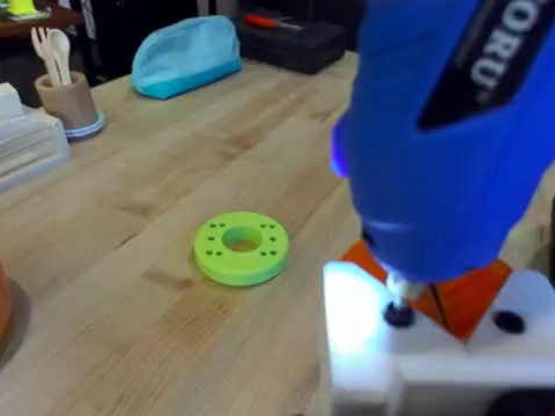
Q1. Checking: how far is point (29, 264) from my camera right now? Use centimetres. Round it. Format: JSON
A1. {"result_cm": 39}

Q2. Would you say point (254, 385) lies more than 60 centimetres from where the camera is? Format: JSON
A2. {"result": false}

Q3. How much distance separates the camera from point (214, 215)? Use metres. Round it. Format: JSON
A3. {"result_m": 0.46}

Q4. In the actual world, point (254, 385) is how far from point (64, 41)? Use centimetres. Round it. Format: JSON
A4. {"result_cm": 50}

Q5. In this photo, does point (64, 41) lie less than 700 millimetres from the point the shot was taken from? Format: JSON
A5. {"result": true}

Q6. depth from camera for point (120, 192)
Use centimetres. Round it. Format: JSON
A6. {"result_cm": 48}

